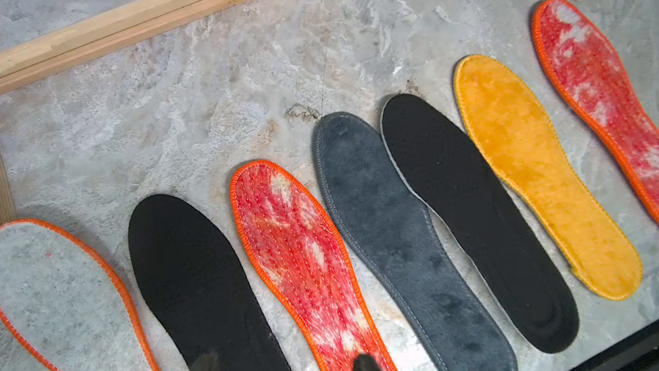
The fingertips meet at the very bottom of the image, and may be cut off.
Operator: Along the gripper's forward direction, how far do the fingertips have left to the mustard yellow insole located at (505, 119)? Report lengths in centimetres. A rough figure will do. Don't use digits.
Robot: Twenty-three centimetres
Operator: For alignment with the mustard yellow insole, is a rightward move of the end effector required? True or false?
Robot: True
